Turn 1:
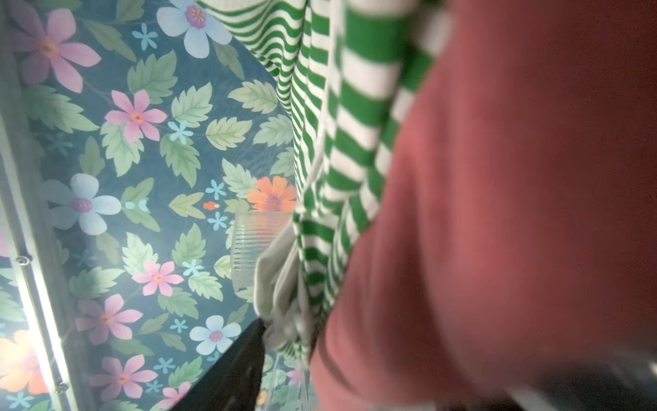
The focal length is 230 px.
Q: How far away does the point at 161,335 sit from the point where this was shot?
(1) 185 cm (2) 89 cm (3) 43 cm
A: 3
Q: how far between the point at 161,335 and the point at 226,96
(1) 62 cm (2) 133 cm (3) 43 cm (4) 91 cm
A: 3
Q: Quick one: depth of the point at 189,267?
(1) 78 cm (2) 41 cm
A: 2
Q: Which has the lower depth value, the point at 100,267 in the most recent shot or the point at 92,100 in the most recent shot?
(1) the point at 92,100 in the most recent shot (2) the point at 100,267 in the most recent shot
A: 1
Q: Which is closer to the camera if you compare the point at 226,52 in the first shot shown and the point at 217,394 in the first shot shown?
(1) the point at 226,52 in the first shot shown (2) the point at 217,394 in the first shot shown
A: 2
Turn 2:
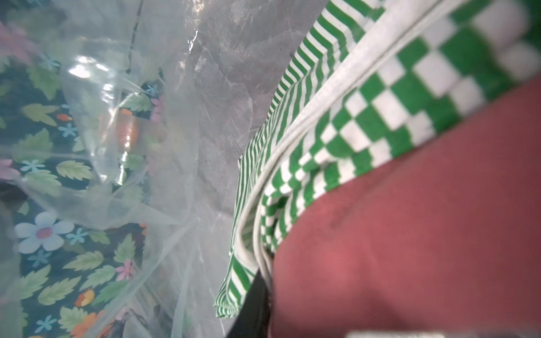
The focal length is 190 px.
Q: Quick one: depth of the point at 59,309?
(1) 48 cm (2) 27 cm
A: 1
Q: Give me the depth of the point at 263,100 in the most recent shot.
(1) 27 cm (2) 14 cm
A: 1
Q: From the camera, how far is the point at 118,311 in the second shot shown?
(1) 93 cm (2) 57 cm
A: 2
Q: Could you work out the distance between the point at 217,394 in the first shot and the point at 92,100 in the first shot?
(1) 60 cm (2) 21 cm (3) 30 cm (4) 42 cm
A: 4
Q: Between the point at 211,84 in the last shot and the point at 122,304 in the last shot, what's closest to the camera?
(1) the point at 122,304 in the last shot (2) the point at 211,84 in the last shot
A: 2
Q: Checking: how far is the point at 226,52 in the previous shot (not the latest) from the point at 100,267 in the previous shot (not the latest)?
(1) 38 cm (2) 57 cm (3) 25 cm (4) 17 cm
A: 1
